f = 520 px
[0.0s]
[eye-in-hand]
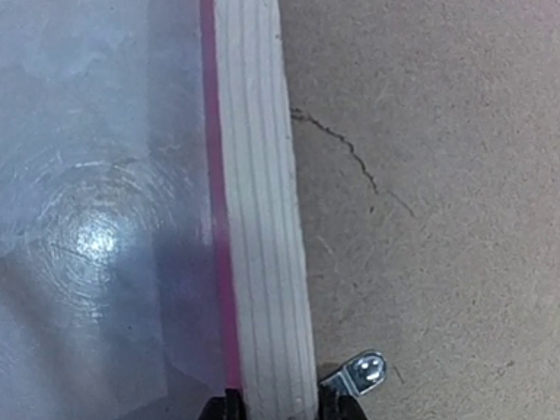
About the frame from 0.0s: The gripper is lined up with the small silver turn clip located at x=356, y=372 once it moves 17 mm right and 0 mm up.
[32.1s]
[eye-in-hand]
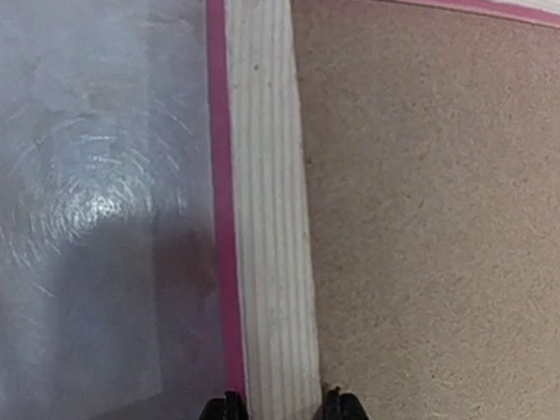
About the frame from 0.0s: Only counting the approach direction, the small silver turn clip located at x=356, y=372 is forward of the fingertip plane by 12 mm.
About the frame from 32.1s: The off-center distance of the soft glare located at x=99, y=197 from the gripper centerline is 37 mm left.
